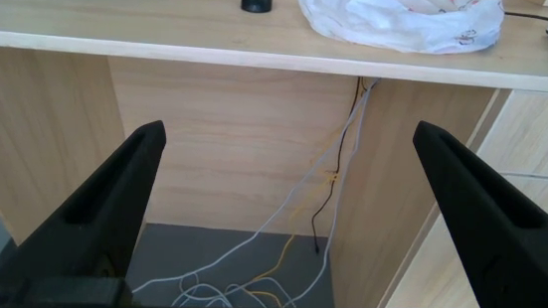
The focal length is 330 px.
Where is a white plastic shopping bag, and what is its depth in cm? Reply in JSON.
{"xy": [398, 5], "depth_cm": 32.5}
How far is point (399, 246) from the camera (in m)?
0.626
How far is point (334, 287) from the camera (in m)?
1.067
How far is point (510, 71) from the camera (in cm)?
38.7
